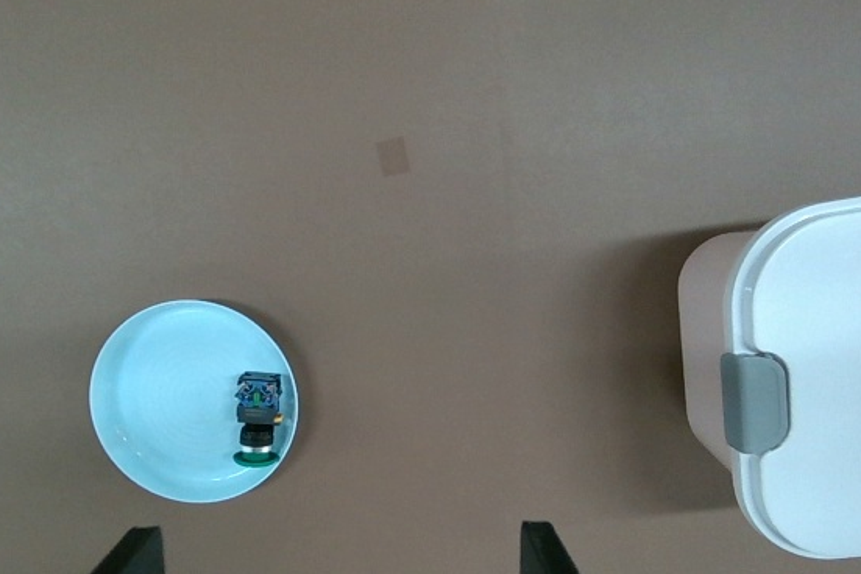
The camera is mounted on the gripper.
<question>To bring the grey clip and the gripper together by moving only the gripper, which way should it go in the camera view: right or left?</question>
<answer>Right</answer>
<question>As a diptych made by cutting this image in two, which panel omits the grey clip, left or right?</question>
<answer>Left</answer>
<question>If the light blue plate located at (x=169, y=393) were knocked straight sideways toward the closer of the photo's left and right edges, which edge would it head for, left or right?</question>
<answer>Left</answer>
